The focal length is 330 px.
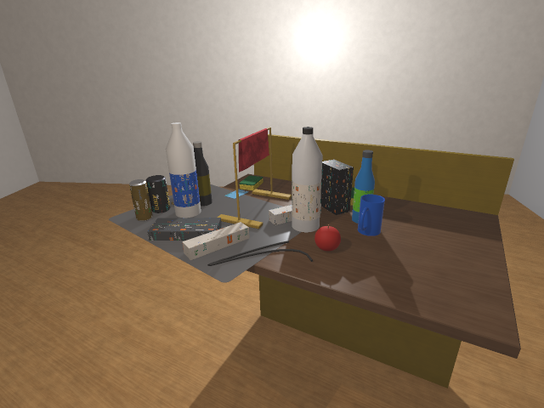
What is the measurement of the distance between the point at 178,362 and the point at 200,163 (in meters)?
1.120

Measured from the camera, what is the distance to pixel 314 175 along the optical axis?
932 mm

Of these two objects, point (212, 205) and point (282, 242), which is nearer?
point (282, 242)

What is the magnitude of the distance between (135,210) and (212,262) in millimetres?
395

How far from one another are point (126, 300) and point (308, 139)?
1.794 metres

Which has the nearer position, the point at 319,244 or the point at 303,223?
the point at 319,244

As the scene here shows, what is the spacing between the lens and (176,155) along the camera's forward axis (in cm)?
102.4

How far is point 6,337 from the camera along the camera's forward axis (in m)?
1.857

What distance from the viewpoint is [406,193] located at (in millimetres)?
1280

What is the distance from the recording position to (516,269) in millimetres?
2347

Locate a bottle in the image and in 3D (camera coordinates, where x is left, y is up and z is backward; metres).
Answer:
(306, 184), at (-0.099, 0.058, -0.940)

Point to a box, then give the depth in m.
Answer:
(182, 228), 0.978 m

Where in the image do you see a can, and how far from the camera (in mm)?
(158,194), 1121 mm

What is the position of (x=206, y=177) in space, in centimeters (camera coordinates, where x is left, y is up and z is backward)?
(23.3, 9.6, -116.9)

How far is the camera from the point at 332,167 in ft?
3.511

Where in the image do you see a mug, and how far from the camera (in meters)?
(371, 214), 0.949 meters

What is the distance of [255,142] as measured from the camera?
1071 millimetres

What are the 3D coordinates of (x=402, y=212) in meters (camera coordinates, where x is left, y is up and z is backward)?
(-0.450, -0.028, -1.123)

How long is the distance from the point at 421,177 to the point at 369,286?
2.132 ft

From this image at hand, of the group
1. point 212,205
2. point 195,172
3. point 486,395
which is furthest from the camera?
point 486,395

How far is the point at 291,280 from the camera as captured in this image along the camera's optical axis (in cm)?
80.9
